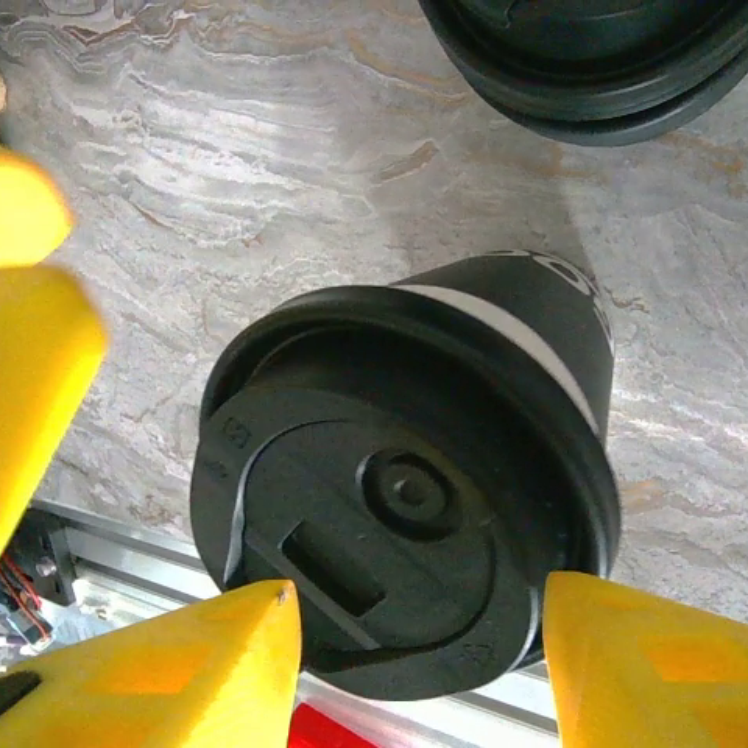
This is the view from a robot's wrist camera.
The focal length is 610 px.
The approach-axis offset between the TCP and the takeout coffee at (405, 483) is 1.7 centimeters.
